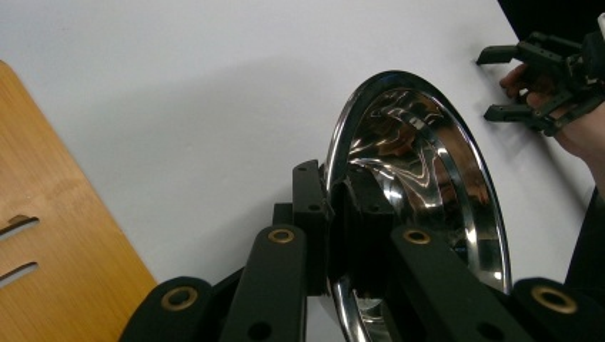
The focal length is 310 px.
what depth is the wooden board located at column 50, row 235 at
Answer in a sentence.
The picture puts the wooden board located at column 50, row 235 at a depth of 4.7 inches.

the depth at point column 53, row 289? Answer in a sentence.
The distance from the camera to point column 53, row 289 is 4.6 inches.

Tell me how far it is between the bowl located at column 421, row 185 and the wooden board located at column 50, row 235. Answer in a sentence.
A straight line from the bowl located at column 421, row 185 to the wooden board located at column 50, row 235 would be 7.3 inches long.

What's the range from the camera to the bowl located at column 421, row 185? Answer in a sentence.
From the viewpoint of this photo, the bowl located at column 421, row 185 is 7.5 inches away.

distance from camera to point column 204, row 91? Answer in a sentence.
Looking through the camera, point column 204, row 91 is about 7.0 inches away.

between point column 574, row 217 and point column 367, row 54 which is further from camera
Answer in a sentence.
Comparing point column 367, row 54 and point column 574, row 217, the more distant object is point column 574, row 217.

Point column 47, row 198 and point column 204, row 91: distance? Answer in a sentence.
Taking depth into account, point column 47, row 198 and point column 204, row 91 are 3.6 inches apart.

